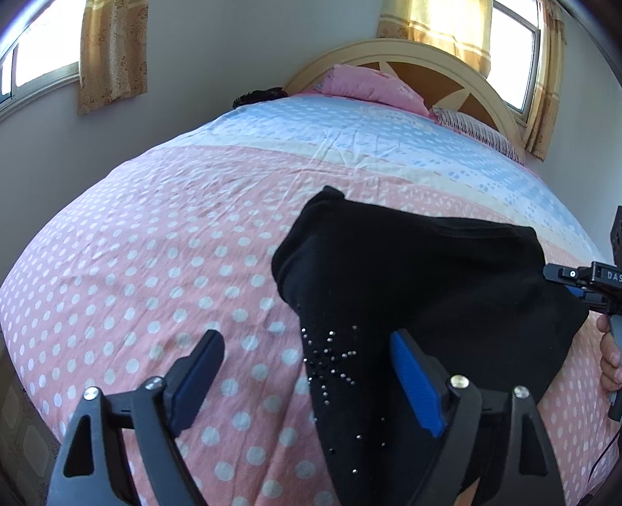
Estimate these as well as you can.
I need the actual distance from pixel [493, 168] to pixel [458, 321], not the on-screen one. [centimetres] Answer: 76.8 centimetres
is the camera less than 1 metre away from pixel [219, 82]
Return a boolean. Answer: false
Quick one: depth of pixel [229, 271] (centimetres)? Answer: 16.4 centimetres
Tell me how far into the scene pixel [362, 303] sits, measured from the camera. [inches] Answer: 4.1 inches
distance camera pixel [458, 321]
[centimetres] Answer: 12.1 centimetres
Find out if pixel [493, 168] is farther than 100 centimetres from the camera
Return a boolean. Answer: false
